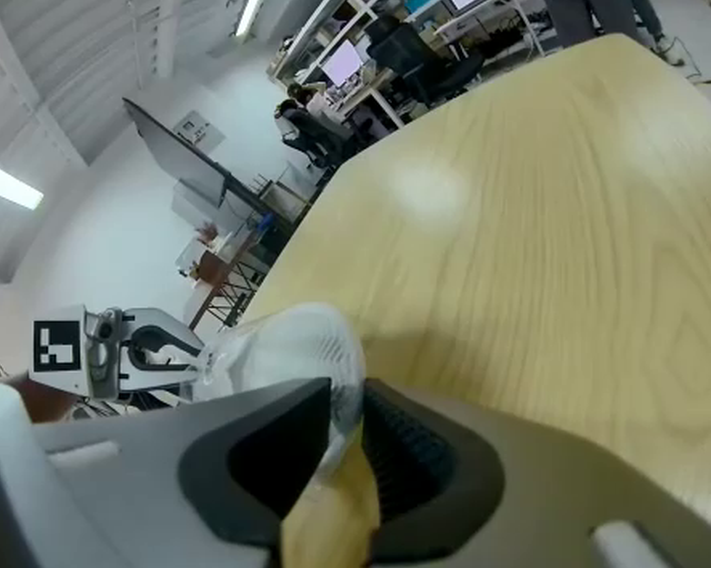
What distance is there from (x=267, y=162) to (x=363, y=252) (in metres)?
3.449

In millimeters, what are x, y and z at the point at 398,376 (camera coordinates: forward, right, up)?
(152, 28, -60)

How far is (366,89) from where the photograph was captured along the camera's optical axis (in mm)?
1910

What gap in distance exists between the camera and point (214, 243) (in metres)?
1.962

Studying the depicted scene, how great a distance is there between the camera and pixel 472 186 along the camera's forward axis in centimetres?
19.5

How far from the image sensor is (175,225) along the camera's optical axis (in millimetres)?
2467

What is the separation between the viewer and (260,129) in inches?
115.44

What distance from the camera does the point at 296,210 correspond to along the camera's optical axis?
3.065 metres

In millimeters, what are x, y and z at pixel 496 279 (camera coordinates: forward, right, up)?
(138, 87, 1)

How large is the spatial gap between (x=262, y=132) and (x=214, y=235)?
2005 millimetres

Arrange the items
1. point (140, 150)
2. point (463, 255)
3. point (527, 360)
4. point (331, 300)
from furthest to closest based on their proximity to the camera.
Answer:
point (140, 150)
point (331, 300)
point (463, 255)
point (527, 360)

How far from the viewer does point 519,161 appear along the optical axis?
16.8 centimetres

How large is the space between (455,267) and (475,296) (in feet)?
0.103

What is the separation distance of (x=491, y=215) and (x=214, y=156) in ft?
11.394

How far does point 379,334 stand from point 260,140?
3708 mm

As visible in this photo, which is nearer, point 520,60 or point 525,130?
point 525,130

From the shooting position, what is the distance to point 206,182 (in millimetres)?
1380

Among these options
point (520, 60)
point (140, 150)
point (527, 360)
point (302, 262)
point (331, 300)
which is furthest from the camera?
point (140, 150)

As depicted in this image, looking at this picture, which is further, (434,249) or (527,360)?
(434,249)

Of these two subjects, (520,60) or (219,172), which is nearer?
(219,172)

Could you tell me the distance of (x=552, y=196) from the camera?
13.1 cm

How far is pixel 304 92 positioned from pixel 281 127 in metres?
0.422

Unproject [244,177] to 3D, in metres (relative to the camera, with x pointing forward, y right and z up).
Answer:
(2.851, -1.482, 1.402)
